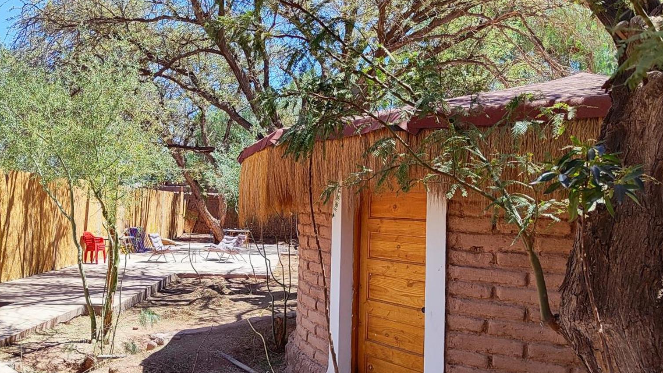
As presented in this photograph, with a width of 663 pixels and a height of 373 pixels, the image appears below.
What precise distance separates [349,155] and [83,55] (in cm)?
619

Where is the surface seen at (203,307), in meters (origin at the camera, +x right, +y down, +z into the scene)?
(-2.46, 2.31, 11.11)

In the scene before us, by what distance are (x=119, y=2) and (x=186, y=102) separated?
7438 mm

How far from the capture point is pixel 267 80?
10.5 metres

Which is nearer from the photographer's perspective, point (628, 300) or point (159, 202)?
point (628, 300)

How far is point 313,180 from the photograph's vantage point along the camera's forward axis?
5.08m

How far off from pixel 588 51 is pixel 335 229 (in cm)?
586

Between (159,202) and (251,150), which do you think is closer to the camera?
(251,150)

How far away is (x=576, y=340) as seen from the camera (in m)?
2.65

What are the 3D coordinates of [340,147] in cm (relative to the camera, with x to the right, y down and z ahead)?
(7, -31, 468)

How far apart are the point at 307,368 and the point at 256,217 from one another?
5.49 feet

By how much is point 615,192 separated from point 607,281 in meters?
0.76

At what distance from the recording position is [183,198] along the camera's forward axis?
28.9 meters

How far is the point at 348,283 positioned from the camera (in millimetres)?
5316

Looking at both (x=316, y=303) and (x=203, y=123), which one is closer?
(x=316, y=303)

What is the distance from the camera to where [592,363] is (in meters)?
2.62

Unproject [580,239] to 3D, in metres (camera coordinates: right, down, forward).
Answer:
(1.10, 0.23, 2.66)

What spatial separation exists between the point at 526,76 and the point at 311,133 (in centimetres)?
862

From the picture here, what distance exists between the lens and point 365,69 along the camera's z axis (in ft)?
10.7

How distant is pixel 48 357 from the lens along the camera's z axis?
6.95 metres

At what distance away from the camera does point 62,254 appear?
14.5 meters

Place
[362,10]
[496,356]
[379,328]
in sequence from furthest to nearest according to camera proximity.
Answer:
[362,10] > [379,328] > [496,356]

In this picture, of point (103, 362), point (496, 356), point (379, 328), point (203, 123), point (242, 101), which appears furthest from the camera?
point (203, 123)
